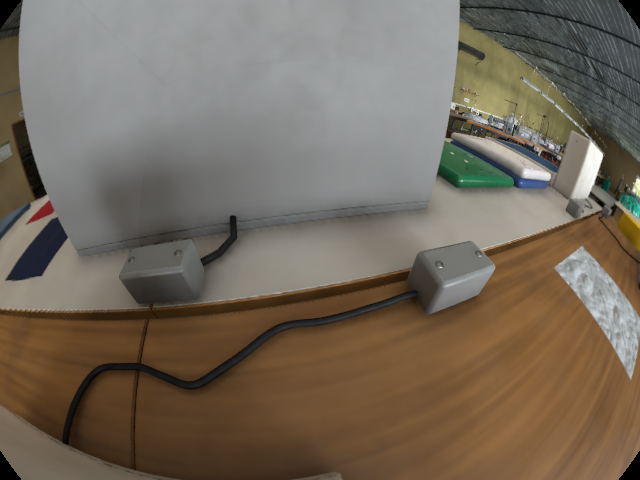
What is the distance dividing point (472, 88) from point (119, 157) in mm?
10323

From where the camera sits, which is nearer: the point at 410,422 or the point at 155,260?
the point at 410,422

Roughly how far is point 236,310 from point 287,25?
0.840 feet

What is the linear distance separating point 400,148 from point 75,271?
17.69 inches

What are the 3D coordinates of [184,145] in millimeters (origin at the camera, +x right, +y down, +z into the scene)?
(-129, -90, 180)

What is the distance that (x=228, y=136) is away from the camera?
189 mm

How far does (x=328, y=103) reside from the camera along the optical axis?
0.192 meters

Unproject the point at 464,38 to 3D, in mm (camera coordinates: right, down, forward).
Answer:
(5195, -7244, 4832)

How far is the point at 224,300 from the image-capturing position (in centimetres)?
18.0

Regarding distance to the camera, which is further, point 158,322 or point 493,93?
point 493,93

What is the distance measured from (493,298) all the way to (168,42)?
0.384m

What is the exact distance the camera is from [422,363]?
13.7cm

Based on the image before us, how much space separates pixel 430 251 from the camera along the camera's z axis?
172mm

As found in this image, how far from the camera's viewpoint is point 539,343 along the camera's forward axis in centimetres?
13.0

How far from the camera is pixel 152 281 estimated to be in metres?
0.151

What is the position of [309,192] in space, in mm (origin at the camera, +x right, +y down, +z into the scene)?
(-11, -52, 248)

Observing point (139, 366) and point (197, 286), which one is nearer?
point (139, 366)

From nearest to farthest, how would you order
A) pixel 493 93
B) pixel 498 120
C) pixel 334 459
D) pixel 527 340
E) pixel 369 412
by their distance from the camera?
pixel 334 459
pixel 369 412
pixel 527 340
pixel 498 120
pixel 493 93

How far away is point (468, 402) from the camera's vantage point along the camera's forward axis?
0.108 metres

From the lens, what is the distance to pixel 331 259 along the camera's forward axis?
22.2 centimetres

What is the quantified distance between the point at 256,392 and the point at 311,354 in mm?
46

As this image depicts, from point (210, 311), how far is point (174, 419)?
10.1 cm

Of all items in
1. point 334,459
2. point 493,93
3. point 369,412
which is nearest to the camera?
point 334,459
